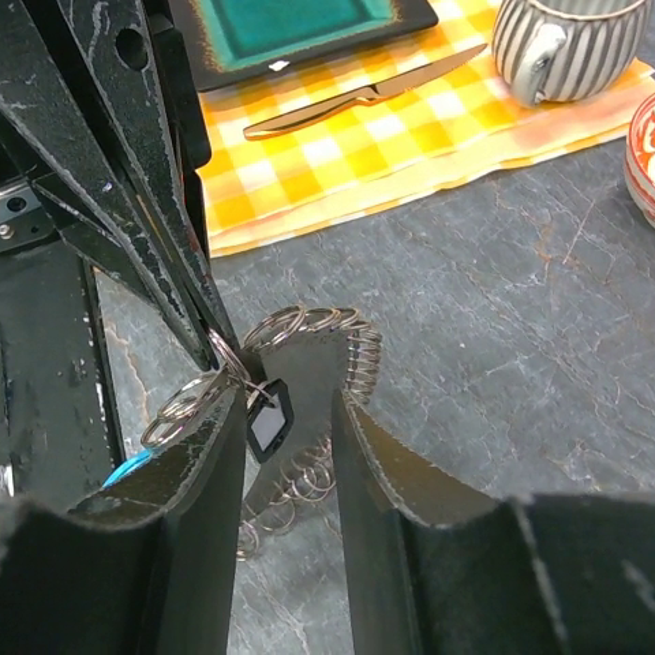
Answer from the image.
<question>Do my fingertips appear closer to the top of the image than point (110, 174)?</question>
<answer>no</answer>
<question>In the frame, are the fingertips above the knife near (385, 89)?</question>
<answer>no</answer>
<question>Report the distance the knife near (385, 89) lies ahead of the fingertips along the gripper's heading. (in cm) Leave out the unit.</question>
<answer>34.1</answer>
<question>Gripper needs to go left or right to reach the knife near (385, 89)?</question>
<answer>right</answer>
